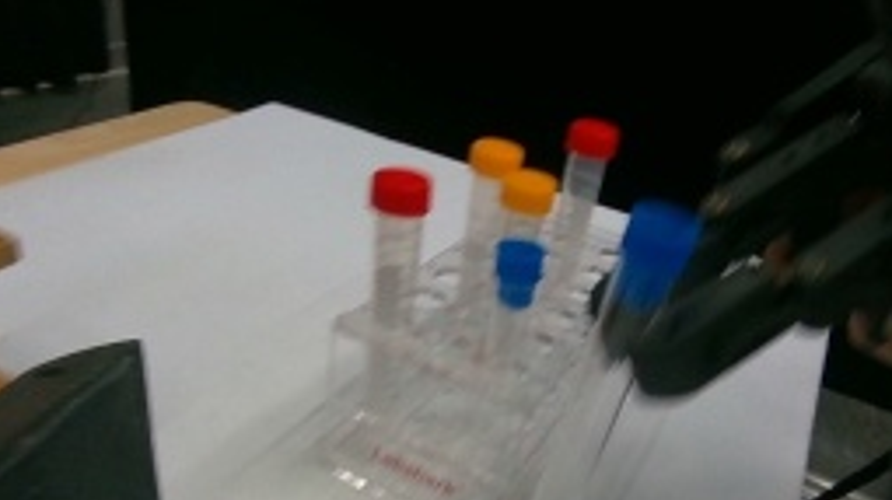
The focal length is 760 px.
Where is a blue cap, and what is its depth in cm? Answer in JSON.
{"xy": [666, 229], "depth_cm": 17.0}
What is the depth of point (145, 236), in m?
0.456
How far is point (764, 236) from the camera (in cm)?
20.7
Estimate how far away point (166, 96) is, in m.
1.487
